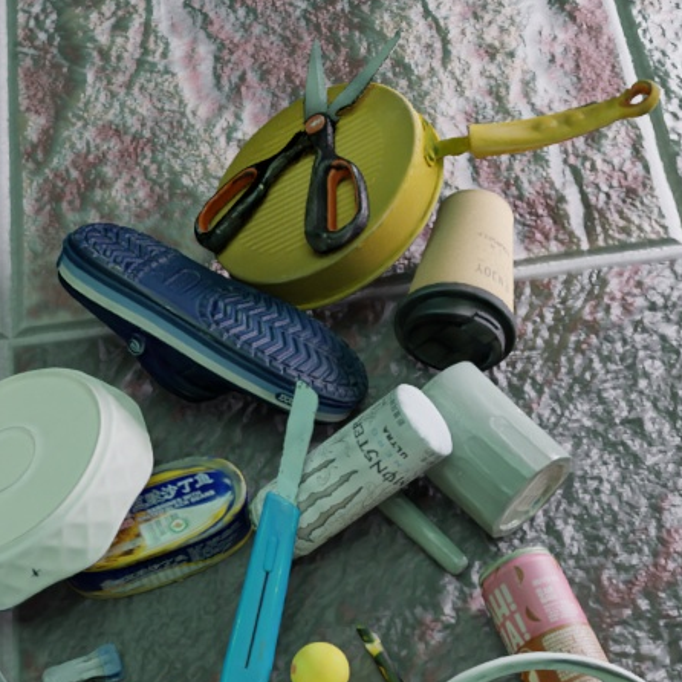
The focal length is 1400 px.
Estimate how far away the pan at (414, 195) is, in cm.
107.8
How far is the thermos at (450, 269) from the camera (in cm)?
107.4
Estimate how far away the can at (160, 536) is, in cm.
102.3
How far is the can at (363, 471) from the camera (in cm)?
98.2
